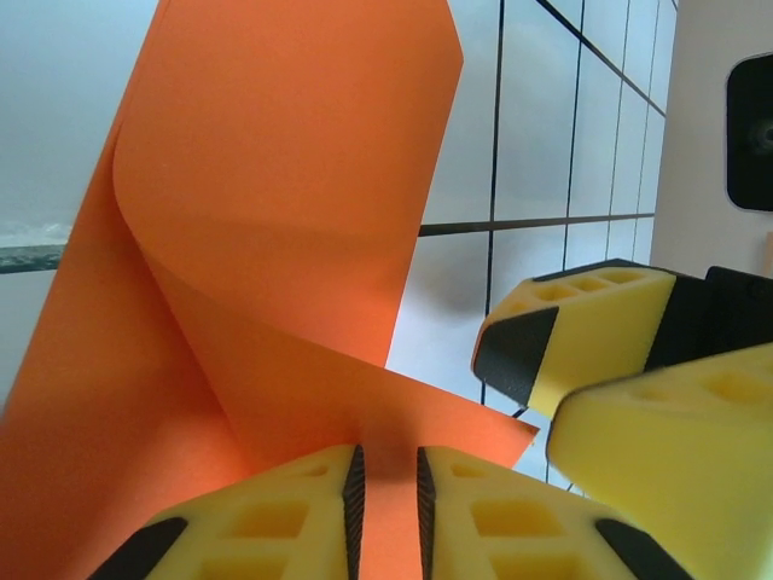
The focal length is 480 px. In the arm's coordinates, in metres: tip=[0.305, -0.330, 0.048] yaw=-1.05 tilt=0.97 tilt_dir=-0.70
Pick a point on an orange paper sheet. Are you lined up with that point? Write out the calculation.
Orange paper sheet: pixel (210, 344)
Spot straight below the gripper: (375, 460)
Gap right in the picture ≈ -0.018 m
Gap up in the picture ≈ 0.024 m
Picture right, in the arm's axes = (cos(yaw), sin(yaw)) = (cos(-1.05), sin(-1.05)) = (0.498, -0.867)
Picture up, in the arm's axes = (-sin(yaw), cos(yaw)) = (0.867, 0.498)
Move = gap right × picture right + gap up × picture up = -0.018 × (0.498, -0.867) + 0.024 × (0.867, 0.498) = (0.012, 0.028) m
Target = tip + move = (0.305, -0.330) + (0.012, 0.028) = (0.317, -0.302) m
Distance to move = √(0.012² + 0.028²) = 0.030 m
Lined up (within 0.02 m)? 0.030 ≥ 0.02, so no
